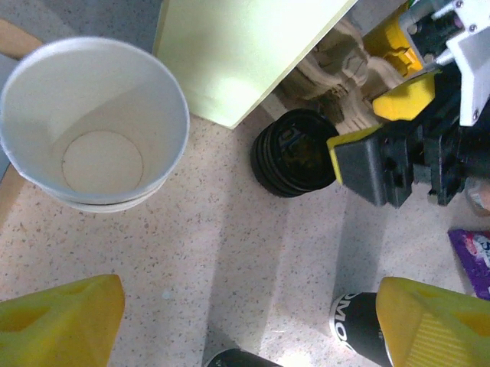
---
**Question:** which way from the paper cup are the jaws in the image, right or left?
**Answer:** right

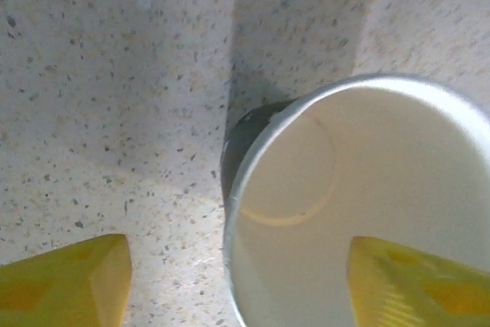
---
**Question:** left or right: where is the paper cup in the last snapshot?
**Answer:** right

